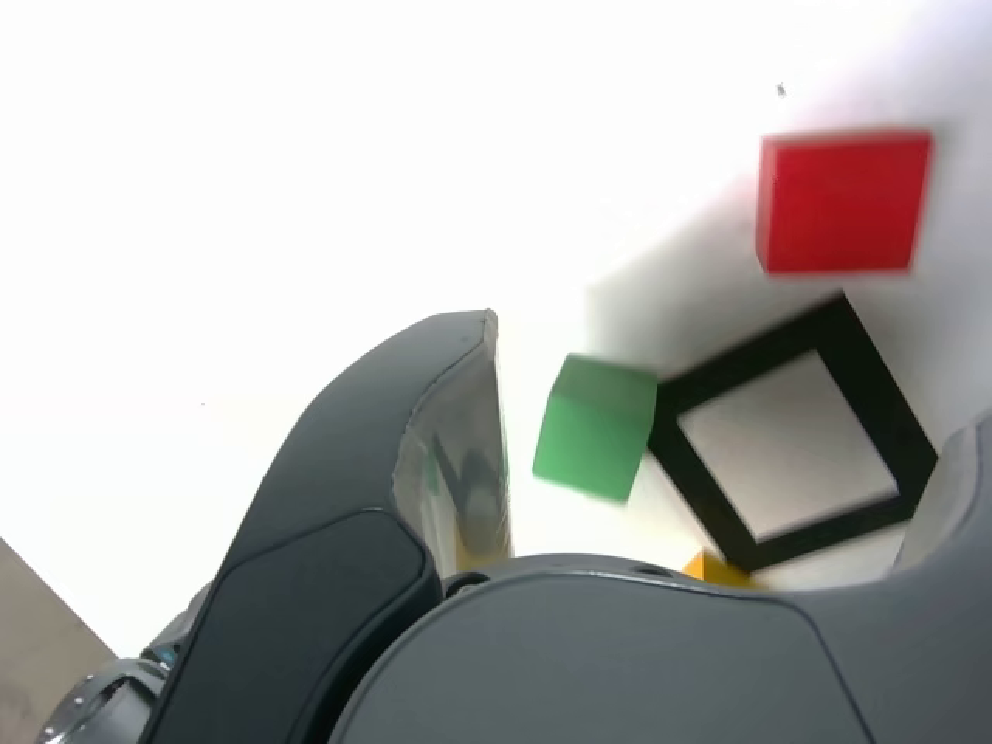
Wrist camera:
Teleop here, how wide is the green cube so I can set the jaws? Around 39 millimeters, I'd say.
